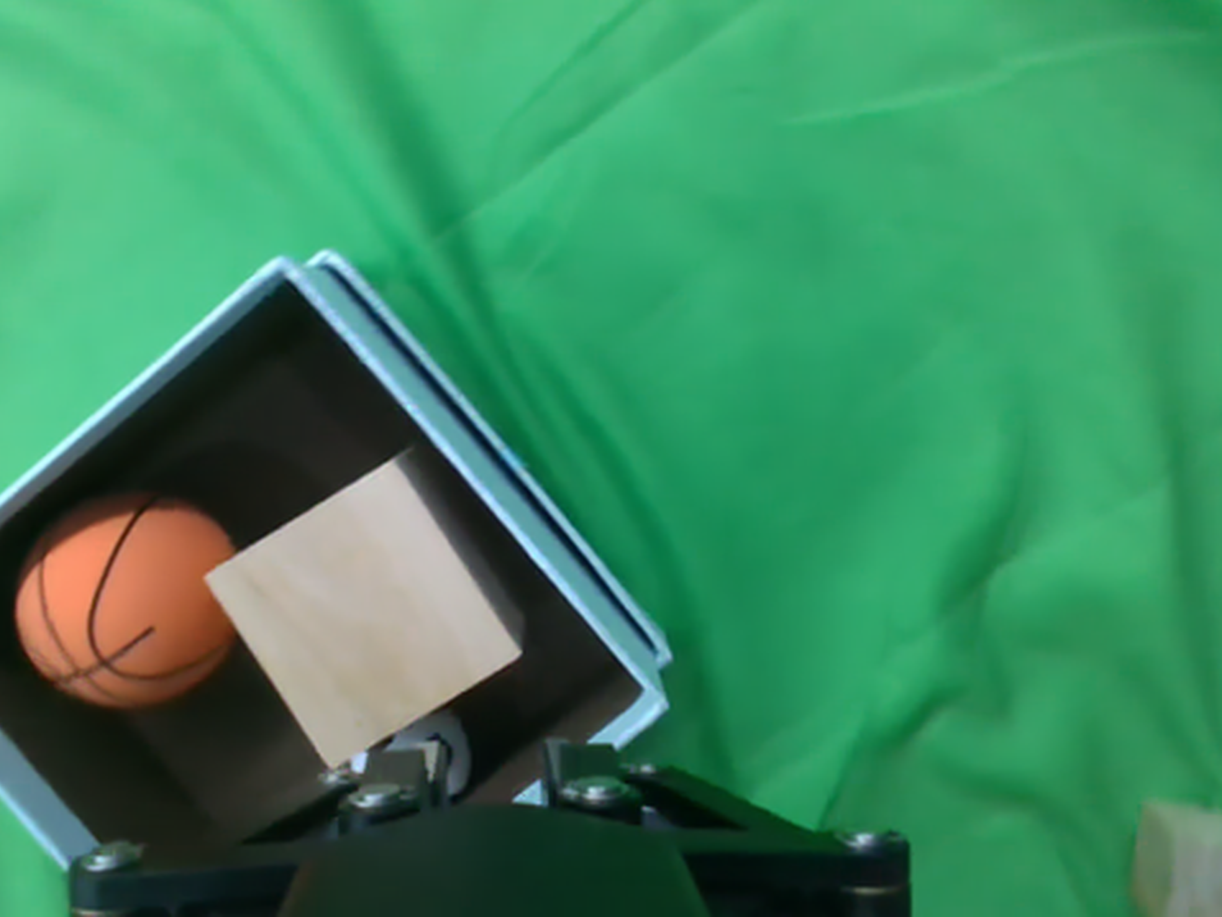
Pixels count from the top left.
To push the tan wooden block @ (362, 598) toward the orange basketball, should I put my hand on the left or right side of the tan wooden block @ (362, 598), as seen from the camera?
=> Right.
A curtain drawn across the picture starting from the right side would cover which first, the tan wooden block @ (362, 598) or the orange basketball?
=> The tan wooden block.
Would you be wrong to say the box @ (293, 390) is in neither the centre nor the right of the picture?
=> No.
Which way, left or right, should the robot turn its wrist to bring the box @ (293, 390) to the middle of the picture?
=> Left.
